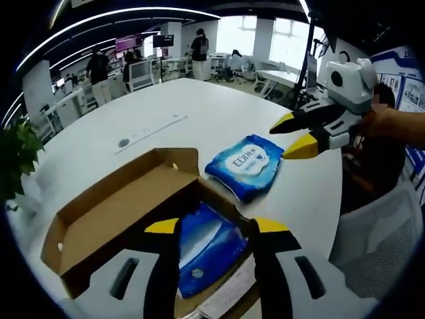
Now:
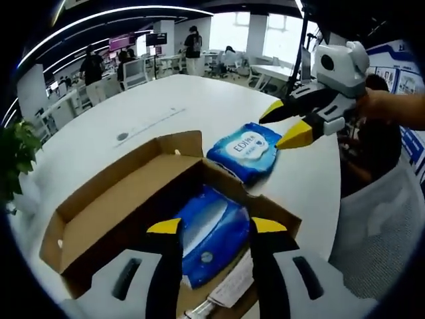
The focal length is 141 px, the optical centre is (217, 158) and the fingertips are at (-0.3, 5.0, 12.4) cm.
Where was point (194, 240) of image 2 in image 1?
[188, 256]
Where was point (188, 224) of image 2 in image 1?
[183, 239]
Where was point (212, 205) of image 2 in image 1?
[207, 223]
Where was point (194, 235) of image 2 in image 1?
[188, 251]
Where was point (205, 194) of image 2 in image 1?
[200, 211]
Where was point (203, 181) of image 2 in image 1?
[199, 199]
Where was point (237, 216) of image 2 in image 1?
[230, 236]
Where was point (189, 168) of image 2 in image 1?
[185, 187]
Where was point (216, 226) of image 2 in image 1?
[208, 245]
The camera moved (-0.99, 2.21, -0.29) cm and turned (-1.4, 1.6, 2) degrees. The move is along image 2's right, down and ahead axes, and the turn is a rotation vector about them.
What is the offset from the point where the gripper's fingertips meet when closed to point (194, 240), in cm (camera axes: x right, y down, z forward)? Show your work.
Match in image 1: (188, 256)
Lens distortion: too large to triangulate
Depth by eye ≈ 14.4 cm
Right of the camera ≈ -2.7 cm
Down from the camera ≈ 9.8 cm
Offset = (right, down, depth) - fingertips = (-2.7, 9.8, 14.4) - (-0.3, 5.0, 12.4) = (-2.4, 4.8, 2.0) cm
Is that point where the fingertips would close? no
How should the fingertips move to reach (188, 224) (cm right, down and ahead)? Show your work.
Match in image 1: (183, 239)
Lens distortion: too large to triangulate
Depth by eye ≈ 16.2 cm
Right of the camera ≈ -3.7 cm
Down from the camera ≈ 8.5 cm
Offset = (right, down, depth) - fingertips = (-3.7, 8.5, 16.2) - (-0.3, 5.0, 12.4) = (-3.4, 3.5, 3.8) cm
Is that point where the fingertips would close? no
